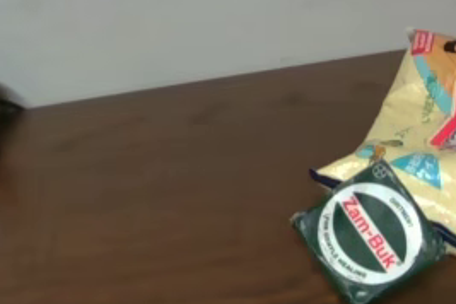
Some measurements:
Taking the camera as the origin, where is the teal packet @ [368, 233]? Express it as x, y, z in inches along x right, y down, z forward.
(3.2, 1.7, 12.1)
